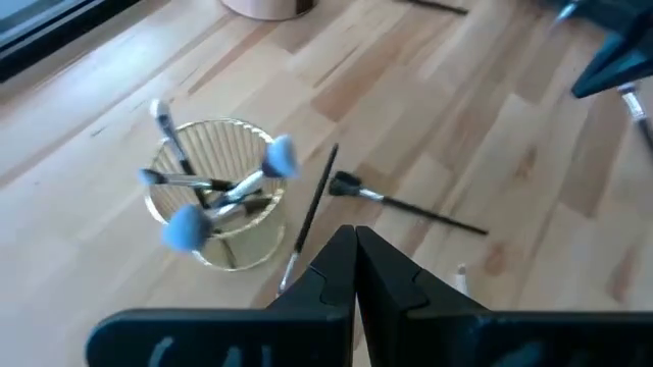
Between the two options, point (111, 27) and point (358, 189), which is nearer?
point (358, 189)

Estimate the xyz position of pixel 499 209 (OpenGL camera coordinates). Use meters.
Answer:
(0.165, -0.021, -0.319)

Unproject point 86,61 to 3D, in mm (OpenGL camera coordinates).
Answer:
(-246, 128, -331)

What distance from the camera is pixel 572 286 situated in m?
0.295

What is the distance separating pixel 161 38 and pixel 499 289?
42.0 centimetres

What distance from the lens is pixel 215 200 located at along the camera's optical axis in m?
0.202

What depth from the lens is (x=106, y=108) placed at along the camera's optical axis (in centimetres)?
31.2

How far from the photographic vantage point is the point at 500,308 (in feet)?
0.918

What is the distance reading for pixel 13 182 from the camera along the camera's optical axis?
273 mm

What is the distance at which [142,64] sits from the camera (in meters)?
0.338

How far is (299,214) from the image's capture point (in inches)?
11.52

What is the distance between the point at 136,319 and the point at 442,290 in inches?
2.11

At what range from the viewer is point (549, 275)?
11.69 inches

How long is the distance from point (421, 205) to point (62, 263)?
0.302 metres

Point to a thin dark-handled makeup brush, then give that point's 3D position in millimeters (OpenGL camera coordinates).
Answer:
(308, 220), at (-18, -29, -291)

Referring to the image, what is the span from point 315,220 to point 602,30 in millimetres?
480

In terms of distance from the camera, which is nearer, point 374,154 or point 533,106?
point 374,154

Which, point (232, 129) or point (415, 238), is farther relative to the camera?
point (415, 238)
